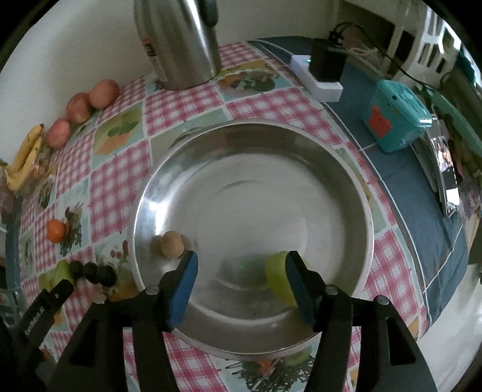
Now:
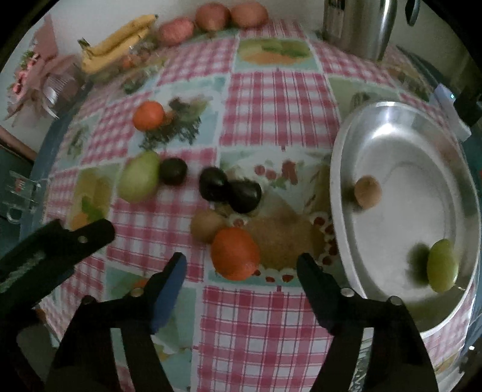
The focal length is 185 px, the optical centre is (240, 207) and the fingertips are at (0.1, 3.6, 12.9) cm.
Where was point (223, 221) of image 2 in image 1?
[106, 294]
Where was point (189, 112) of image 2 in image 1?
[75, 220]
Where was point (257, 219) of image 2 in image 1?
[121, 286]
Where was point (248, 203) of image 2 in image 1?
[106, 281]
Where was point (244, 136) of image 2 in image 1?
[101, 231]
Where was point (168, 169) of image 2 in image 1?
[73, 269]
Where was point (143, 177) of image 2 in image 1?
[63, 279]
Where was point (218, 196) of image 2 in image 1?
[94, 281]
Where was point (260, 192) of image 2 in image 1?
[113, 271]
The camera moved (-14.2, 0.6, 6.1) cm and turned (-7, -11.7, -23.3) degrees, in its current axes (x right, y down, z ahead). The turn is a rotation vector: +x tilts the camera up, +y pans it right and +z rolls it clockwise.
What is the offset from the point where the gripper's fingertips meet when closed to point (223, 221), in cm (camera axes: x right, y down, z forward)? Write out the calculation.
In image 1: (106, 294)
Lens distortion: too large to triangulate
Depth by eye ≈ 13.8 cm
Right of the camera = (x − centre x) × depth / focal length = (223 − 240) × 13.8 / 185 = -1.3 cm
Down from the camera = (y − centre y) × depth / focal length = (221 − 207) × 13.8 / 185 = 1.0 cm
Offset = (right, down, depth) − fingertips = (-1.3, 1.0, 13.8) − (0.1, 3.6, 12.9) = (-1.4, -2.6, 0.9) cm
Between the fingers? no
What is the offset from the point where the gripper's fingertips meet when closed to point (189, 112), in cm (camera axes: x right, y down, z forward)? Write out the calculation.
In image 1: (75, 220)
Lens distortion: too large to triangulate
Depth by eye ≈ 19.0 cm
Right of the camera ≈ -6.0 cm
Down from the camera ≈ -11.0 cm
Offset = (right, down, depth) − fingertips = (-6.0, -11.0, 19.0) − (0.1, 3.6, 12.9) = (-6.1, -14.6, 6.1) cm
Between the fingers? no
